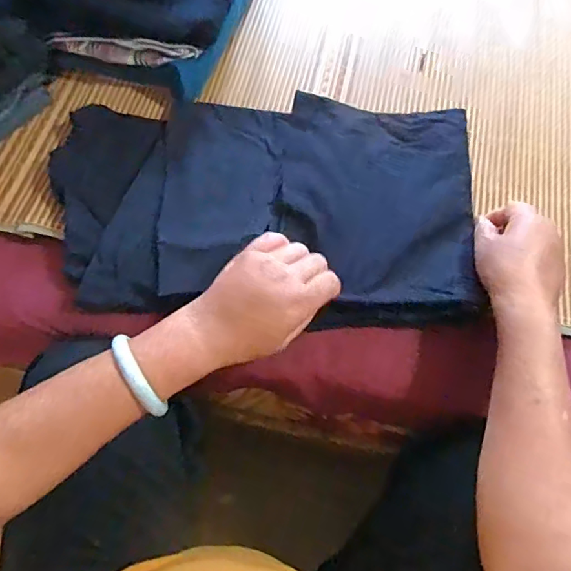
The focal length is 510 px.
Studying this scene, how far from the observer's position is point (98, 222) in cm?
49.9

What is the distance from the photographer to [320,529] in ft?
2.579

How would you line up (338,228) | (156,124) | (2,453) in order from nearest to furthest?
(2,453), (338,228), (156,124)

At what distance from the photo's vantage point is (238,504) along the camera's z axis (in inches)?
32.32

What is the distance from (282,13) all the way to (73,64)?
267 millimetres

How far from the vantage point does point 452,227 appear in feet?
1.635

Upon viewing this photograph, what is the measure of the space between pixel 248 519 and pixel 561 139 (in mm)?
700

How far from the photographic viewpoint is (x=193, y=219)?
514mm

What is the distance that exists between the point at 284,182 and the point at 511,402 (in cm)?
29.4

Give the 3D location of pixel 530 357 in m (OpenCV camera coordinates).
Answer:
(0.191, 0.056, 0.398)

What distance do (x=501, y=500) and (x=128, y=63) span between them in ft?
1.903

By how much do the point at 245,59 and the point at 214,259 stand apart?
0.869 feet

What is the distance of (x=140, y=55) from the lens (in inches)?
22.88

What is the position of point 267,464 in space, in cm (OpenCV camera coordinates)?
(-2.9, 29.1, 82.7)

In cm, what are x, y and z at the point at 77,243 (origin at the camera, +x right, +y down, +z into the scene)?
(-20.0, -4.0, 49.2)

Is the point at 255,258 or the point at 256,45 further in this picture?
the point at 256,45

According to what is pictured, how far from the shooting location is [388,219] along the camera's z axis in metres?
0.502

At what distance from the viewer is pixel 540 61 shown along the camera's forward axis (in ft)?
2.073

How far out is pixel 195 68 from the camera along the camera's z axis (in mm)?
580

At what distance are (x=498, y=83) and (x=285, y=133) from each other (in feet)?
0.899

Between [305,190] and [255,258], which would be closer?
[255,258]

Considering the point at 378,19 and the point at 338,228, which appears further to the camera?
the point at 378,19

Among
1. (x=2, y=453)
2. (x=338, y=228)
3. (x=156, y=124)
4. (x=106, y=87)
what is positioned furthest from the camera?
(x=106, y=87)
